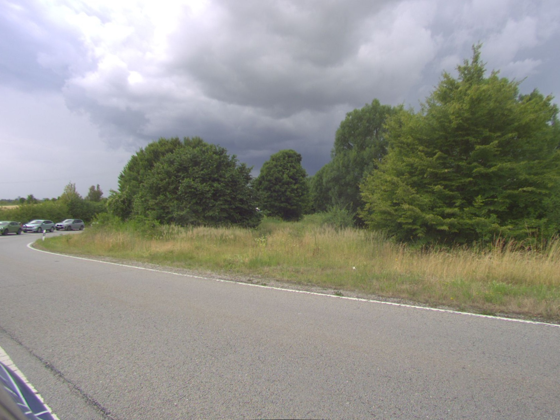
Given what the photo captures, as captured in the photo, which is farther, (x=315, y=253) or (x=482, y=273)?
(x=315, y=253)

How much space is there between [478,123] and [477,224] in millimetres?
3441

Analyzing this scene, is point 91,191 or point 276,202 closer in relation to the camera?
point 276,202

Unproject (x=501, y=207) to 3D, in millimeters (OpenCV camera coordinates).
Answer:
(7128, -68, 11042)

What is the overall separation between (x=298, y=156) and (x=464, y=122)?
41655mm

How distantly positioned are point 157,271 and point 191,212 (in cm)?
1309

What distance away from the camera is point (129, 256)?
14.3m

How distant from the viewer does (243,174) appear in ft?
88.0

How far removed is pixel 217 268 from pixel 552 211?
1052 cm

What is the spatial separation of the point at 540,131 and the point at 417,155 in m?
3.95

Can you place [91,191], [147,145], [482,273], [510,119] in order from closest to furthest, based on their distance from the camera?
[482,273]
[510,119]
[147,145]
[91,191]

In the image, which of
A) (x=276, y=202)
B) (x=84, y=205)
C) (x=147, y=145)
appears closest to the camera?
(x=147, y=145)

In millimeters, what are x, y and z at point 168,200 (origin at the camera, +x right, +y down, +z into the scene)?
(-7429, -648, 23537)

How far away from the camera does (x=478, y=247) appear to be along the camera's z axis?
1009 cm

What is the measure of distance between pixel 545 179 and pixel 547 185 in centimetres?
98

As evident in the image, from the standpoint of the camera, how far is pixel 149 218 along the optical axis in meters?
22.8

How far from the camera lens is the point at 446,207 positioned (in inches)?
460

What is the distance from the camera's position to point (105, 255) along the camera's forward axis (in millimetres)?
14950

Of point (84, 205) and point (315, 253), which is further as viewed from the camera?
point (84, 205)

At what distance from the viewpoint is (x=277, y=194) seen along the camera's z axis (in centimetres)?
4797

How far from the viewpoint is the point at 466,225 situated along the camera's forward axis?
1106 cm

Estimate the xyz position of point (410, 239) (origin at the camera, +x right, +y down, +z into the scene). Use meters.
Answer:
(4.93, 1.09, 13.06)

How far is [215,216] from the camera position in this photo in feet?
76.8
